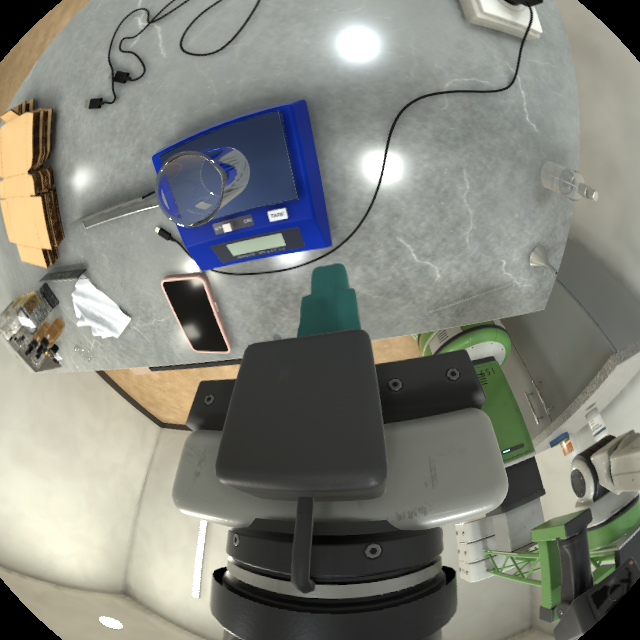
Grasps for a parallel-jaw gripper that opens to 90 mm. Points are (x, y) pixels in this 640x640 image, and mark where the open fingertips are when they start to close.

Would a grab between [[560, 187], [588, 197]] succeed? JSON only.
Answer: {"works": true}

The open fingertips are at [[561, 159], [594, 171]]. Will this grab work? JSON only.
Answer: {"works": false, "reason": "misses"}

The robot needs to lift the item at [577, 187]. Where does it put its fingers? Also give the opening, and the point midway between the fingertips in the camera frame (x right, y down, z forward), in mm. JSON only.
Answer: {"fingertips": [[567, 205], [582, 164]], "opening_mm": 59, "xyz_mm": [288, -152, 139]}

